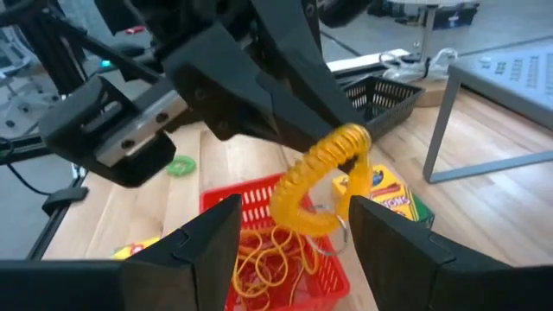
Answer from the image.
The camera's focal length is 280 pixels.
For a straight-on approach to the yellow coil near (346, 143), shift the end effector 14mm right and 26mm up.
